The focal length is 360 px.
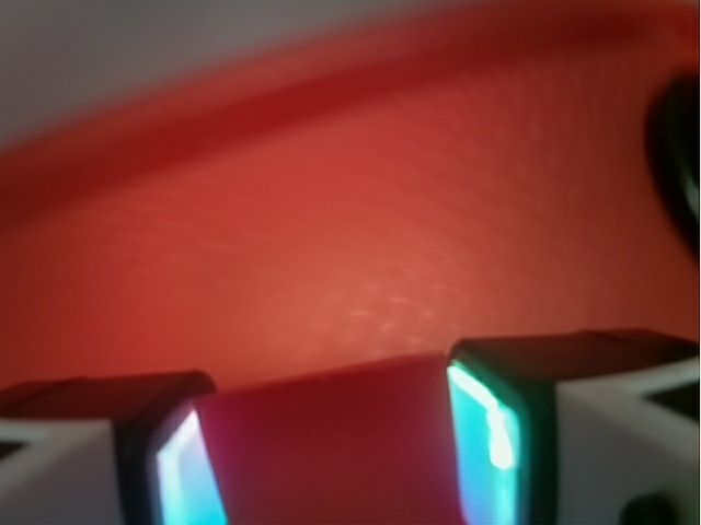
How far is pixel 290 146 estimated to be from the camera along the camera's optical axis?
0.361ft

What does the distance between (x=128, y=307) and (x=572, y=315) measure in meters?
0.129

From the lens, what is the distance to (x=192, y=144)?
111 mm

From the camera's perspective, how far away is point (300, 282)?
0.105 meters

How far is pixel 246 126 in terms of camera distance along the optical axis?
0.363 ft

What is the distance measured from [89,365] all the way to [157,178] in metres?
0.060

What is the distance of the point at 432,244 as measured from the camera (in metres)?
0.105

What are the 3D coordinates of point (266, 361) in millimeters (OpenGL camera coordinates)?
(-19, -26, -102)

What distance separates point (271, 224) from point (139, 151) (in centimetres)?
4.9

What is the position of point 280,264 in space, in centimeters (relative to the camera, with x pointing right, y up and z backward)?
(-1.5, 0.1, -10.6)

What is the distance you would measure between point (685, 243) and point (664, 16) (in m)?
0.085

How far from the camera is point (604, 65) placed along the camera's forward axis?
110 mm

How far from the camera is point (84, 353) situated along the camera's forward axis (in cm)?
10.4

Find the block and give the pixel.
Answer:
[329, 442]

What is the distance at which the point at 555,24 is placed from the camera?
11.0 cm
